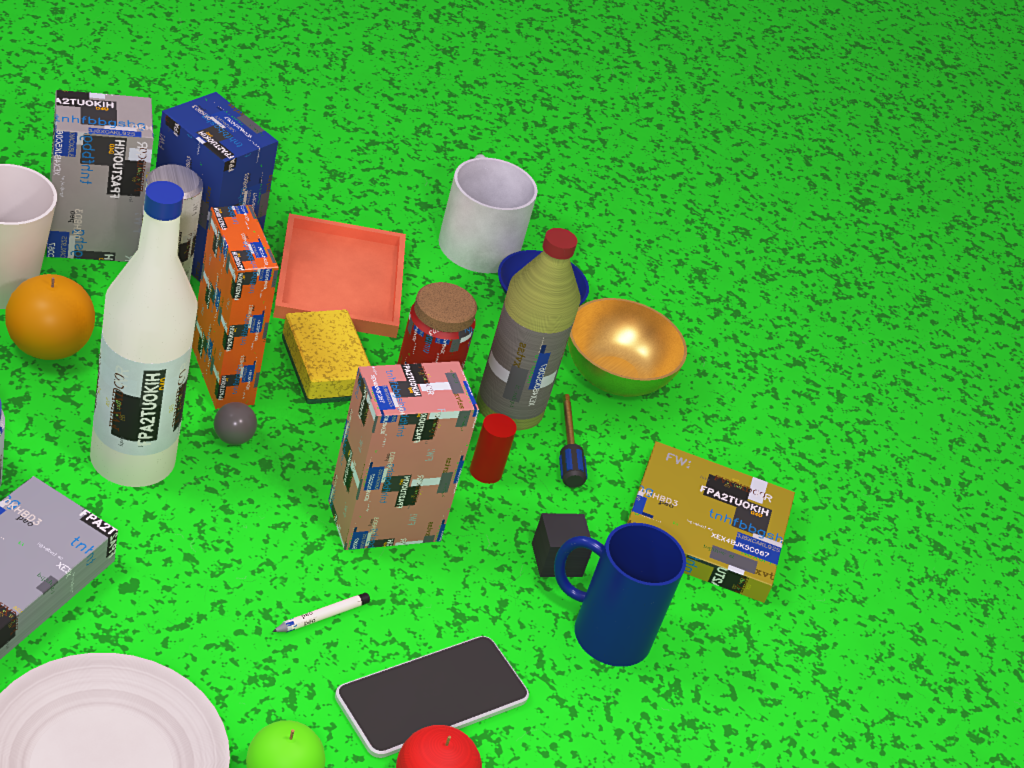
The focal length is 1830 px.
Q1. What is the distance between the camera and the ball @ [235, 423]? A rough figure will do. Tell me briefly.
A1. The camera depth at the ball @ [235, 423] is 5 feet.

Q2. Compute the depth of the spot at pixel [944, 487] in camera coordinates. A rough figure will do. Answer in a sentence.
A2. The spot at pixel [944, 487] appears at a camera distance of 6 feet.

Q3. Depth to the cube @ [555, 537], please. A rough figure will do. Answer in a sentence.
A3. The photo places the cube @ [555, 537] at a depth of 5 feet.

